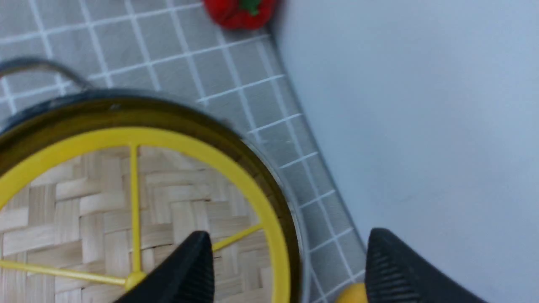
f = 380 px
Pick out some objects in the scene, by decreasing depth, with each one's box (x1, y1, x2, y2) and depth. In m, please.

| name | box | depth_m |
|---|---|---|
| metal pot | [0, 57, 310, 303] | 0.267 |
| woven bamboo steamer | [0, 146, 272, 303] | 0.263 |
| yellow object | [0, 127, 291, 303] | 0.259 |

